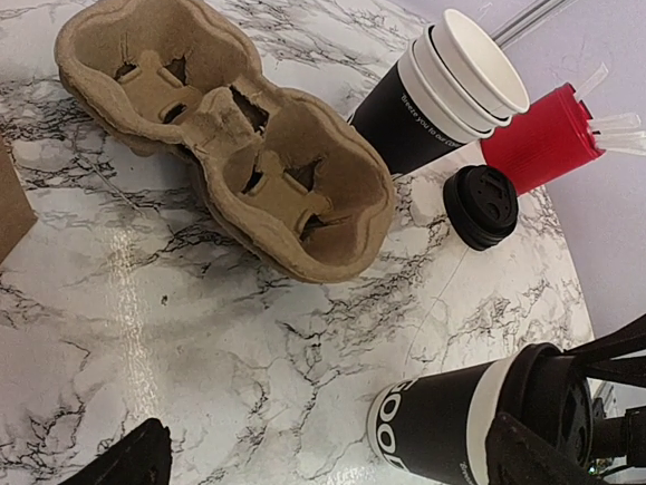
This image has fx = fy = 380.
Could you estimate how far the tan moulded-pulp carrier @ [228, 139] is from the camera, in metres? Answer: 0.184 m
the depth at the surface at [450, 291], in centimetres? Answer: 33.2 cm
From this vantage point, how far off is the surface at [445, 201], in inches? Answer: 14.7 in
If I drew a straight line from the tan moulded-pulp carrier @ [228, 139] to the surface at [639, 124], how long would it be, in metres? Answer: 0.422 m
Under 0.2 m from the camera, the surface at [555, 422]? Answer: yep
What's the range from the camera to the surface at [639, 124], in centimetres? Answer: 30.0 cm
